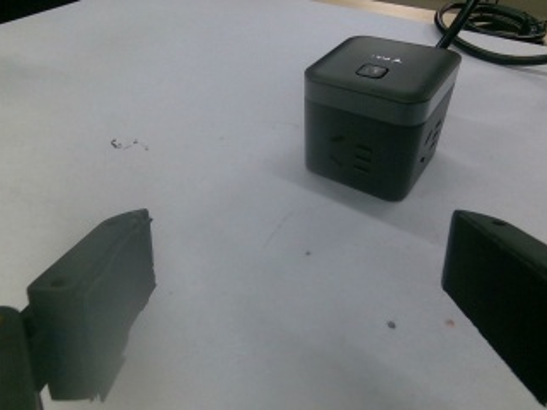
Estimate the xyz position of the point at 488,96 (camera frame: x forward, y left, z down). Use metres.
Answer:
(0.258, -0.147, -0.075)

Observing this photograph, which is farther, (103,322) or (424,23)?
(424,23)

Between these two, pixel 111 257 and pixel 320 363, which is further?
pixel 320 363

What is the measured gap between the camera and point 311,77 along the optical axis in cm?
17.3

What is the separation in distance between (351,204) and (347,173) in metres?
0.016

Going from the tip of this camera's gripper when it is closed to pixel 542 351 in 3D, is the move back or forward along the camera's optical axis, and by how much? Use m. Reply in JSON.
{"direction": "back", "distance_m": 0.044}

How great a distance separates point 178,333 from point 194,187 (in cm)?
8.8

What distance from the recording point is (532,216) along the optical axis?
0.179m

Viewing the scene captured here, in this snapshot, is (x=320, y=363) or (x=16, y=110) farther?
(x=16, y=110)

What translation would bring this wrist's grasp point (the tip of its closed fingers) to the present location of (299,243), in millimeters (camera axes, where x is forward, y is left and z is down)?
(62, -6, 12)

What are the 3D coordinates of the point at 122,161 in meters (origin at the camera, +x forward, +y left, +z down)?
(0.230, 0.095, -0.027)

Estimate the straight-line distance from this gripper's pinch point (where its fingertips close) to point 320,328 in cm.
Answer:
5.3

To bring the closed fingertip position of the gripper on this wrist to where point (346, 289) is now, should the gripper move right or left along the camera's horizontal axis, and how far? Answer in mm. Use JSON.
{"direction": "right", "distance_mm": 24}

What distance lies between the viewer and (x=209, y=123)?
0.255 m

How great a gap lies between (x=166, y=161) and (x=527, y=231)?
0.637ft

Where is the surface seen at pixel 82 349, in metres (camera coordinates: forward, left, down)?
(0.065, 0.034, 0.026)

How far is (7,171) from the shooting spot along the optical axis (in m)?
0.230

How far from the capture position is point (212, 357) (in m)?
0.138

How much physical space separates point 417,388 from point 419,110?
4.16 inches

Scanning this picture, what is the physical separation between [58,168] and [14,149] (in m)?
0.048

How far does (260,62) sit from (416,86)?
190mm

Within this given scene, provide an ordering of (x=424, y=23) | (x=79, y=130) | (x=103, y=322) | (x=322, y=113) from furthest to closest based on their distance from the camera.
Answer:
1. (x=424, y=23)
2. (x=79, y=130)
3. (x=322, y=113)
4. (x=103, y=322)

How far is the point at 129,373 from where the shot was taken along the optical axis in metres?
0.135

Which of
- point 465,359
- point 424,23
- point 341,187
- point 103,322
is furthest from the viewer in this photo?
point 424,23

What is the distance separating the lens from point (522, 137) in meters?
0.223

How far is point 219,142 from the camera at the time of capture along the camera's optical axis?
23.7 centimetres

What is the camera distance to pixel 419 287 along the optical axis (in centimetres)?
15.3
